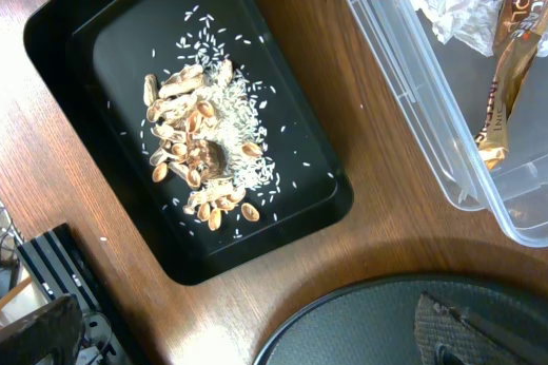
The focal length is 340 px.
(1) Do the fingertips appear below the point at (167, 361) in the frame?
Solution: no
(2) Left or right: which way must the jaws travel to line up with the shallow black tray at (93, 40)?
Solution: left
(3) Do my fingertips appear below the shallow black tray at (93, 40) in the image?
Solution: yes
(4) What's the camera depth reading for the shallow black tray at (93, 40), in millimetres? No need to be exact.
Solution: 313 mm
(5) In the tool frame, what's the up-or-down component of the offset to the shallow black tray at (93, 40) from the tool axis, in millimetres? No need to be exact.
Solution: 58 mm up
